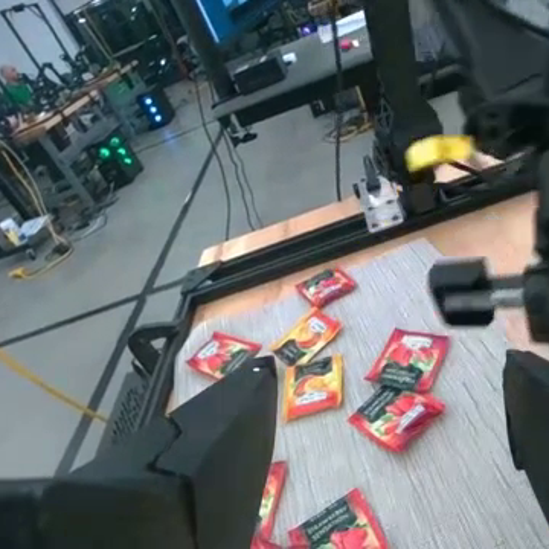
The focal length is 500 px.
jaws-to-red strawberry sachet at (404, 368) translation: right by 0.052m, down by 0.188m, forward by 0.323m
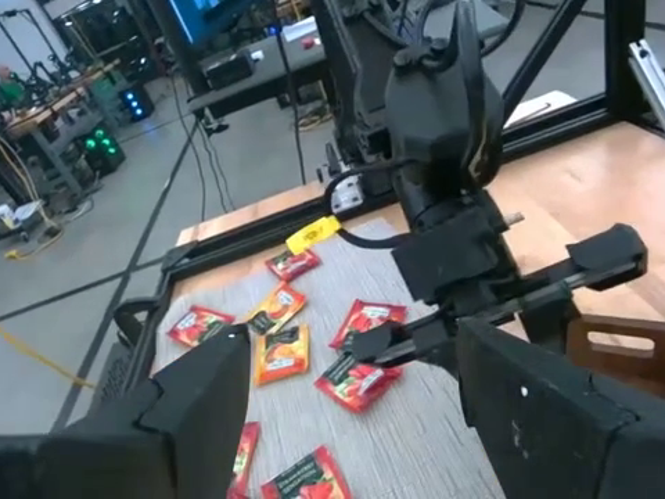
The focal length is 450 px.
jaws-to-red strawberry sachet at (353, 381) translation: right by 0.035m, down by 0.211m, forward by 0.273m
